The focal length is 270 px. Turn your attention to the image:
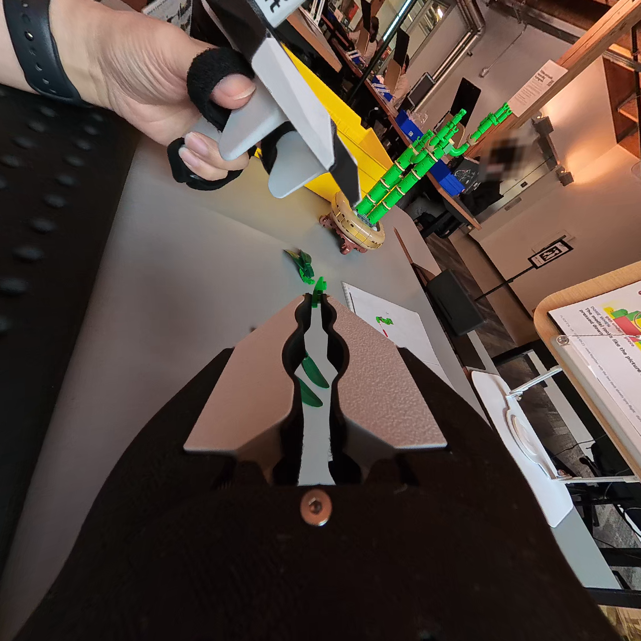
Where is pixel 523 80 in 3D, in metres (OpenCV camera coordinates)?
(3.525, -4.149, 4.658)

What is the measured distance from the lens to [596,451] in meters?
1.885

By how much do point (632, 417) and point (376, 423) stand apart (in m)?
0.438

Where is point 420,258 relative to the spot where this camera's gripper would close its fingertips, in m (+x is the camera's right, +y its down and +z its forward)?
(0.249, -0.142, 0.515)

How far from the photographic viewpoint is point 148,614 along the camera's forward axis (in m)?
0.039

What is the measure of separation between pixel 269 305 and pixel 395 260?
0.366 m

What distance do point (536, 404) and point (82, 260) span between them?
406.7 cm

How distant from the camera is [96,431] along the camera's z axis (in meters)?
0.134

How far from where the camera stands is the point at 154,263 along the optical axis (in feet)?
0.666

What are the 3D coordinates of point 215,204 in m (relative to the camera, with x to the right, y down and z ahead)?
(-0.111, -0.123, 0.286)

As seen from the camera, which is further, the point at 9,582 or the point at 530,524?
the point at 9,582

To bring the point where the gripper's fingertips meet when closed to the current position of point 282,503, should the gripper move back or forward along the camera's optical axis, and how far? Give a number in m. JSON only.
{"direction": "back", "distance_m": 0.102}

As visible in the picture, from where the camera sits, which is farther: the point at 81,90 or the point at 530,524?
the point at 81,90

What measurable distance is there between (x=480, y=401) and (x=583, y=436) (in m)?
4.209

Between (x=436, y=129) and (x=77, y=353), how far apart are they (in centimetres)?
393.7

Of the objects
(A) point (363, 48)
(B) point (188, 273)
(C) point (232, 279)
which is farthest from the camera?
(A) point (363, 48)

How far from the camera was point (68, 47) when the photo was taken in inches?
6.83

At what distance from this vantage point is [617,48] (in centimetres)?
382.1

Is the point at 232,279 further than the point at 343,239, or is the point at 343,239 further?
the point at 343,239

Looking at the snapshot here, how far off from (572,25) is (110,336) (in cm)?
707.7

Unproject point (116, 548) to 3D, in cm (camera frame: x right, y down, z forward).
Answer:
(-3.7, 4.1, 4.8)

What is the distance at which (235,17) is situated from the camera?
0.128 metres

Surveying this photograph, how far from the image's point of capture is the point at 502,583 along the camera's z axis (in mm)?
41

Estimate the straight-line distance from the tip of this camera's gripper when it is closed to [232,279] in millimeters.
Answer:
123

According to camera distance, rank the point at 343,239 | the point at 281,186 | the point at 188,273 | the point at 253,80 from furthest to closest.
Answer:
1. the point at 343,239
2. the point at 188,273
3. the point at 281,186
4. the point at 253,80

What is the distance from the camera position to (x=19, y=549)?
0.339 feet

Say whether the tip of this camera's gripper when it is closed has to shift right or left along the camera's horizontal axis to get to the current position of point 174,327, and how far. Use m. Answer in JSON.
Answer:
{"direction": "left", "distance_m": 0.100}
